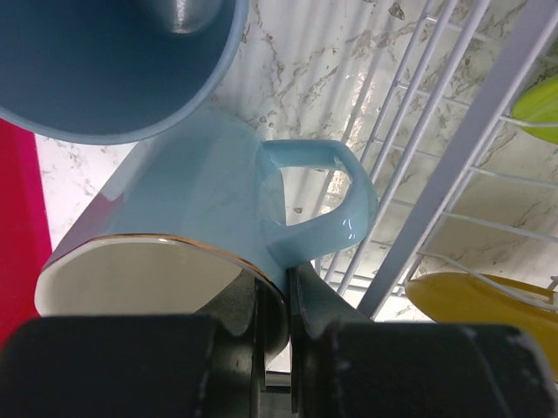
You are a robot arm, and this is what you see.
Need the farther of the surface at (401, 183) and the glossy light-blue ceramic mug @ (193, 200) from the camera.
=> It would be the surface at (401, 183).
Judging by depth only, is the surface at (521, 242) nearer to the viewer than the surface at (328, 163)?
=> Nope
Give me the range from the camera to the surface at (24, 59). In meters, please.
=> 0.093 m, roughly.
From where this photo was taken, how far away is the surface at (409, 167)? In meters, please.
=> 0.214 m or so.
How much distance separates the camera from the surface at (463, 92)? In meters, please.
=> Roughly 0.190 m from the viewpoint.
What is the distance between the camera and the surface at (7, 185)? In meters, please.
=> Looks like 0.205 m.
If you stretched a string from the glossy light-blue ceramic mug @ (193, 200) straight to the surface at (401, 183), how long would it be? In meters, please.
=> Just about 0.154 m.
